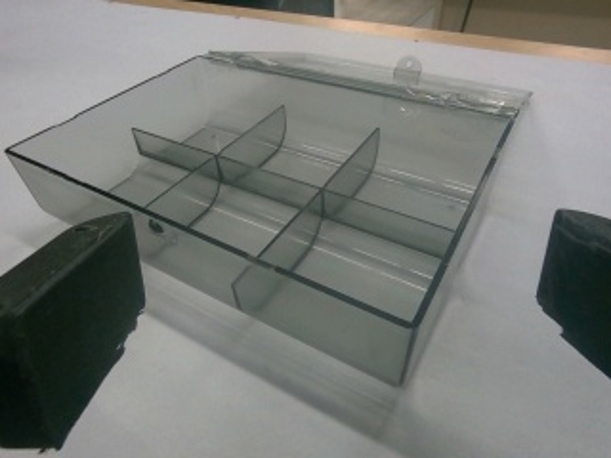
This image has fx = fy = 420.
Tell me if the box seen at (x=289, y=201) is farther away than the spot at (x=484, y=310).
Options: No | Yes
Yes
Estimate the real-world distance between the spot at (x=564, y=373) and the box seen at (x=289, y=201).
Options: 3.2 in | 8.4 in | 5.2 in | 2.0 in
5.2 in
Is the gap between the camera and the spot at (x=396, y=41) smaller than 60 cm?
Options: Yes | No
Yes
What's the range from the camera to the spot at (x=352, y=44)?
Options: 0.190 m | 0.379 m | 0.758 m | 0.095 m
0.379 m
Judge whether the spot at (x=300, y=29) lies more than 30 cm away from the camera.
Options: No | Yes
Yes
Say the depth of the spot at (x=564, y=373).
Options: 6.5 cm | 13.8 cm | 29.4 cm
13.8 cm
